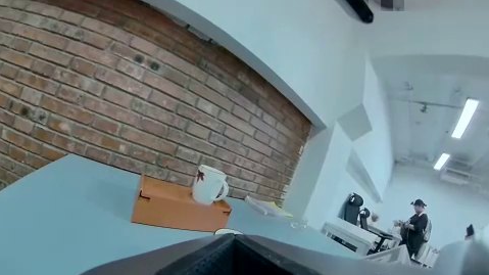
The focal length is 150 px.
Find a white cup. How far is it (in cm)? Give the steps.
Position in the image: (209, 185)
Edge pixels: (193, 181), (228, 192)
Span in the image = √((228 − 193)² + (192 − 181)²) = 37 px
True span ≈ 9.3 cm
Distance from the camera = focal length × true span ÷ span in the image = 150 × 9.3 ÷ 37 = 37.7 cm
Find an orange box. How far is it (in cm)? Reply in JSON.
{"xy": [180, 207], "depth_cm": 33.1}
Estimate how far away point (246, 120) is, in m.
0.79
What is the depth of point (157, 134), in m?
0.59
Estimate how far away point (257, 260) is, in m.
0.08
